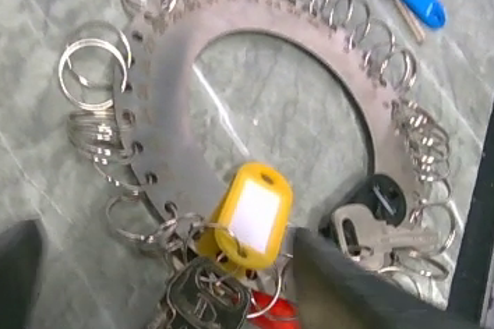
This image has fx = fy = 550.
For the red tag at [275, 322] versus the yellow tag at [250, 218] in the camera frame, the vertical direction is down.
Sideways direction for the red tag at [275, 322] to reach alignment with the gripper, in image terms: left.
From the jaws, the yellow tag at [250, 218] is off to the right as seen in the photo.
